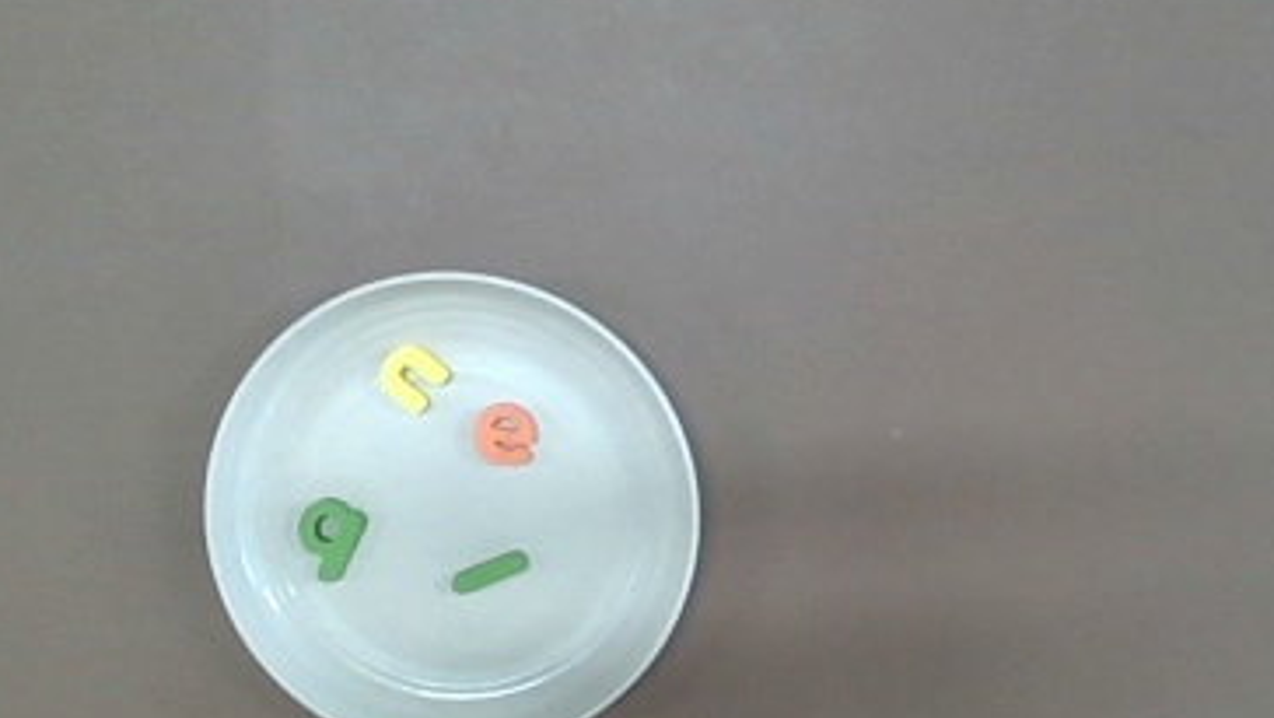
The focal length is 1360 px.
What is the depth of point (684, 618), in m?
0.571
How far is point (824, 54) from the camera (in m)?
0.539
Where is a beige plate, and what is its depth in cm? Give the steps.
Location: (621, 530)
Edge pixels: (204, 514), (701, 514)
Apparent size = 701 − 204 = 497 px
True size ≈ 20.0 cm
Depth = focal length × true size ÷ apparent size = 1360 × 20.0 ÷ 497 = 54.7 cm
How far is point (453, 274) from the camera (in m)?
0.530
